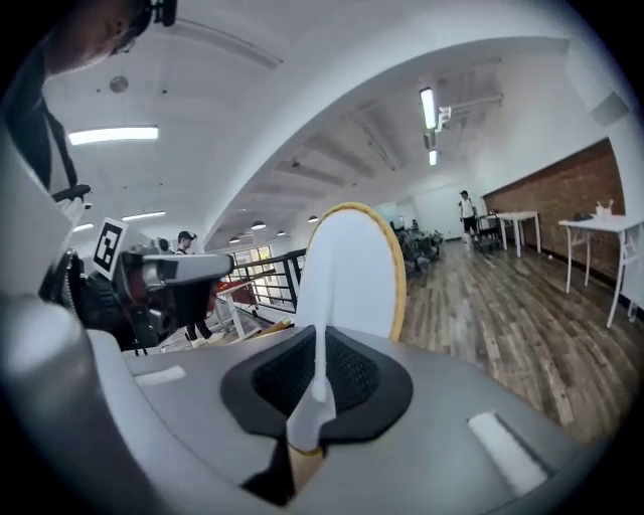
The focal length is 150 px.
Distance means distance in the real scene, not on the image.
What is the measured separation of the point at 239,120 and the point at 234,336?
3.424m

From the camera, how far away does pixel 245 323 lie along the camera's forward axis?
229.8 cm

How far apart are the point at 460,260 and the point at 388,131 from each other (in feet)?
11.498

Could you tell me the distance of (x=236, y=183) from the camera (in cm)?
216.7

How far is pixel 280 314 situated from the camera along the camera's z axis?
2178 millimetres

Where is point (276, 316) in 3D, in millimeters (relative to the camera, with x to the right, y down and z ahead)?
(-703, 997, 2159)

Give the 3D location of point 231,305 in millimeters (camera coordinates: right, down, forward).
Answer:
(-1136, 683, 1686)

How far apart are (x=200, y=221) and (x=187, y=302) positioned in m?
5.913

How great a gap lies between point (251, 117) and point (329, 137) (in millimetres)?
2090

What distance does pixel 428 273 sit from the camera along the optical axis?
2.651 meters

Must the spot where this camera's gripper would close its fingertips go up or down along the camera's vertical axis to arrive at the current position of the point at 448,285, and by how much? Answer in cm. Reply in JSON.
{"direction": "down", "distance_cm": 46.8}

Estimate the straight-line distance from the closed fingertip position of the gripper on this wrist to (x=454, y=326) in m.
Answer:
1.747

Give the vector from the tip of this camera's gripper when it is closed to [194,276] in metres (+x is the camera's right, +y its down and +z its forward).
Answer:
(-0.131, -0.026, 0.028)

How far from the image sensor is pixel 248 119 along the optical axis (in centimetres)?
173.2

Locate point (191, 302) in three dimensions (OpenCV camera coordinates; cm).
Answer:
(-17.1, 6.7, 15.7)

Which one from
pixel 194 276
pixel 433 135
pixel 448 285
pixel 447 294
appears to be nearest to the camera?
pixel 194 276

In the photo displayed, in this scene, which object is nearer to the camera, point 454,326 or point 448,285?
point 454,326

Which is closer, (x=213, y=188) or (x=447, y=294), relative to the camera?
(x=447, y=294)

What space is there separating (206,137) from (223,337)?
144.97 inches

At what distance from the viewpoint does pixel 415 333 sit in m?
1.236

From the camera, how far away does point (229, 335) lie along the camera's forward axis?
1917mm

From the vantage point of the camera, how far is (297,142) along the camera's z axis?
4.562ft

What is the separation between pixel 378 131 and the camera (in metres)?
2.997

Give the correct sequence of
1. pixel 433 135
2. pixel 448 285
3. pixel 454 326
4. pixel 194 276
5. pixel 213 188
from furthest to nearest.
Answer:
pixel 213 188, pixel 433 135, pixel 448 285, pixel 454 326, pixel 194 276

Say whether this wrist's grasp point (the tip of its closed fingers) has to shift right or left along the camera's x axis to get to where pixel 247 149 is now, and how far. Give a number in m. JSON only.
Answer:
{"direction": "left", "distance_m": 1.104}

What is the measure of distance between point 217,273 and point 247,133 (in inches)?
104.45

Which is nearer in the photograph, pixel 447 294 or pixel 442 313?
pixel 442 313
